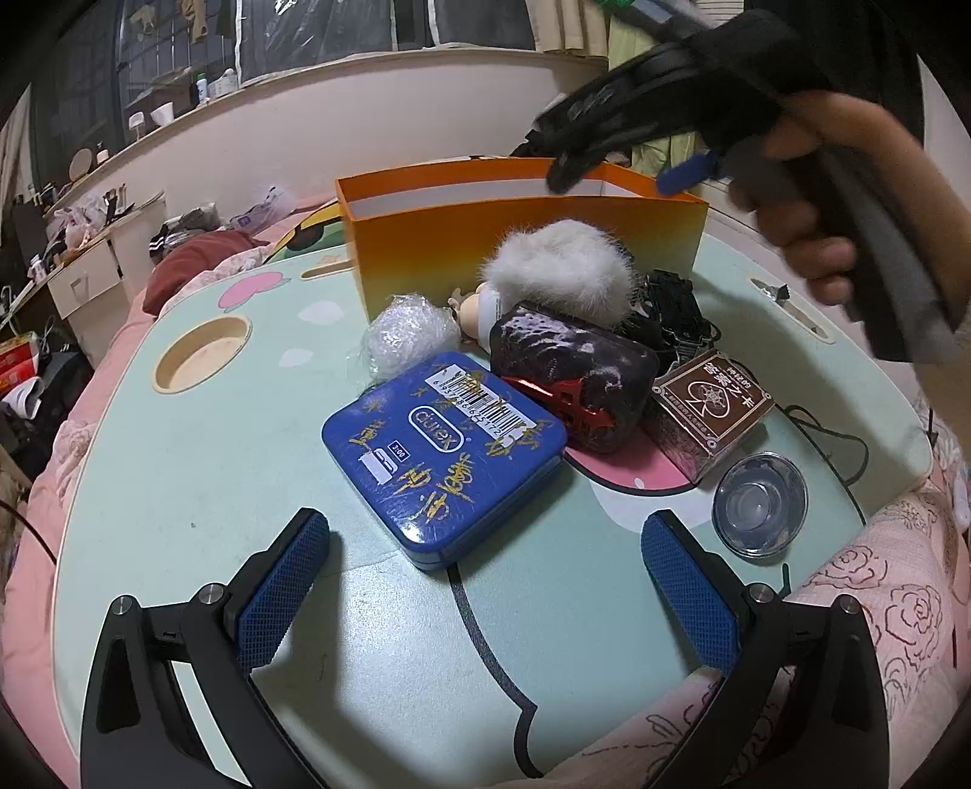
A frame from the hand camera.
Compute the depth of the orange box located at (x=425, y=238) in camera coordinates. Its depth is about 0.152 meters.
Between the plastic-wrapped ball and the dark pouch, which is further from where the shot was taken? The plastic-wrapped ball is the farther one.
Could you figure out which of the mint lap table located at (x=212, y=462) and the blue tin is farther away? The mint lap table is further.
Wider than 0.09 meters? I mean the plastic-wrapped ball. No.
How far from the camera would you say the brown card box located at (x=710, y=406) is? The brown card box located at (x=710, y=406) sits about 0.126 meters away.
